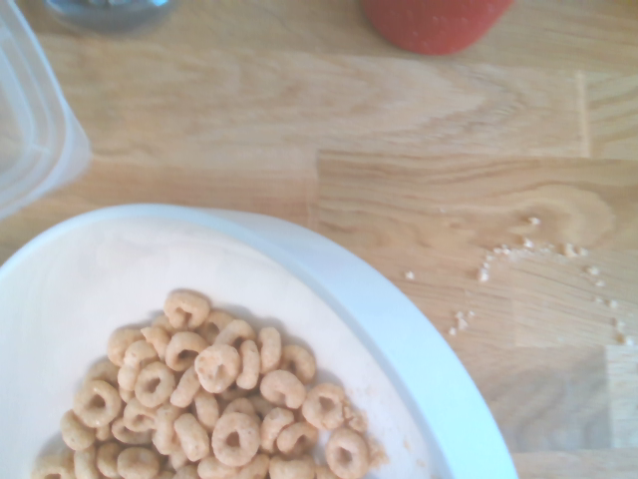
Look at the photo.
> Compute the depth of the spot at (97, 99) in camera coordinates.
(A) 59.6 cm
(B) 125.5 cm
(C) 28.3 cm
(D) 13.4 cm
C
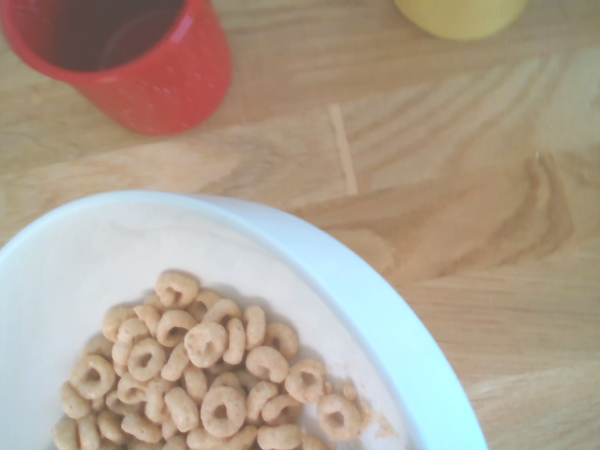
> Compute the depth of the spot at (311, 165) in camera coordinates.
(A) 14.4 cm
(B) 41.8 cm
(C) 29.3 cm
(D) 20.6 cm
C
